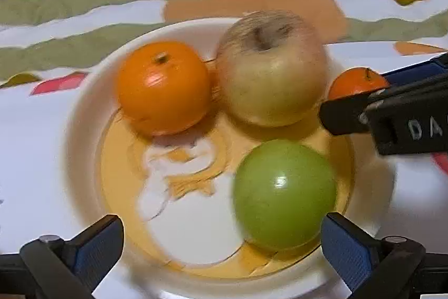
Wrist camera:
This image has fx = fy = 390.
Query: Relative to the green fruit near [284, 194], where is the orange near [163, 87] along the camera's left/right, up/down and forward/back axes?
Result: 6.3 cm left / 5.5 cm up / 4.3 cm forward.
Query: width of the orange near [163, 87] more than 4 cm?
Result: Yes.
